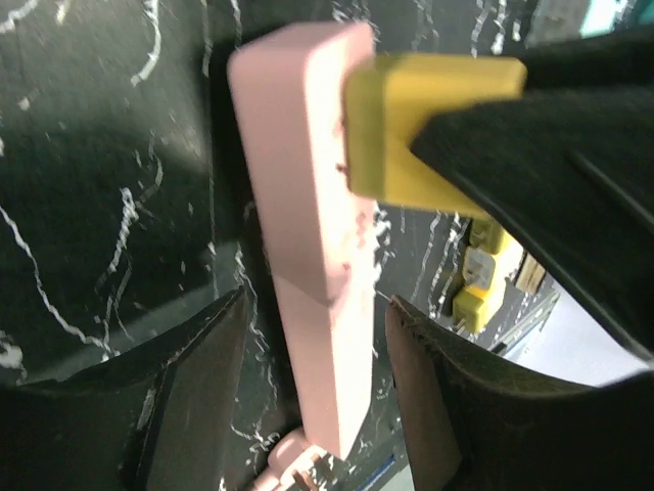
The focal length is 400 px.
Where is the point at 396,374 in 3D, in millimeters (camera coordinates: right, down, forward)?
(25, 40, 127)

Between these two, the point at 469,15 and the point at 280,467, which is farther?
the point at 280,467

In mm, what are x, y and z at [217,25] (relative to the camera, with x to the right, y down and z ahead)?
(-29, -64, 114)

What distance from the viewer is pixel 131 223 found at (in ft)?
0.407

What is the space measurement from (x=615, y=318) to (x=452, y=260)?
0.719 feet

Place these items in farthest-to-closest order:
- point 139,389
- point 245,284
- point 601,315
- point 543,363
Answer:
1. point 543,363
2. point 245,284
3. point 601,315
4. point 139,389

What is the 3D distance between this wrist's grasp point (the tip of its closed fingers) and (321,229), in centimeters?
3.4

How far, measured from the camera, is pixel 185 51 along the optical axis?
0.367 ft

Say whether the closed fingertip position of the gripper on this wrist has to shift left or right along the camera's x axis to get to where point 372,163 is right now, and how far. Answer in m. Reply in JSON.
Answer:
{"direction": "right", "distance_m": 0.017}

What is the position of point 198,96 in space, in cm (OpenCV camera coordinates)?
(-3.6, -4.6, 12.0)

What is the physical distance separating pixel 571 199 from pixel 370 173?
0.054 m

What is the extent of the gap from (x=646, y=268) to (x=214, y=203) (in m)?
0.125

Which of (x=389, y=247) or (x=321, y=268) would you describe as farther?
(x=389, y=247)

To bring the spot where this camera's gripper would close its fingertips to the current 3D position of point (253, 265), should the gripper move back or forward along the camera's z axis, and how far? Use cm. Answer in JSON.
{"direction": "forward", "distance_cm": 2.0}

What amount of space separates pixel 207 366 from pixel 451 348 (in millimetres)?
58

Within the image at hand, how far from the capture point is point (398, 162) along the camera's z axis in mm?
114

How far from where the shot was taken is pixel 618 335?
95mm

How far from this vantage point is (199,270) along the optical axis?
0.151 metres

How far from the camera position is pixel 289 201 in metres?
0.125

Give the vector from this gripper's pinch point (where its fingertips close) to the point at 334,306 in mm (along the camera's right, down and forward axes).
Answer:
(8, 3, 4)

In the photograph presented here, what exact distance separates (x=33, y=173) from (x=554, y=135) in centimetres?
12.4

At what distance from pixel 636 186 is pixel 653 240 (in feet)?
0.047

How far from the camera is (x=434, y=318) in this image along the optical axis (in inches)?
13.68

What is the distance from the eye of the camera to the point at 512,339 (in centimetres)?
63.1

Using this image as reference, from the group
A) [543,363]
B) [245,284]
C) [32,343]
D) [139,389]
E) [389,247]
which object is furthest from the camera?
[543,363]

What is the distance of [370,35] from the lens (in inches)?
4.54

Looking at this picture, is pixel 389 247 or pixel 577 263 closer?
pixel 577 263
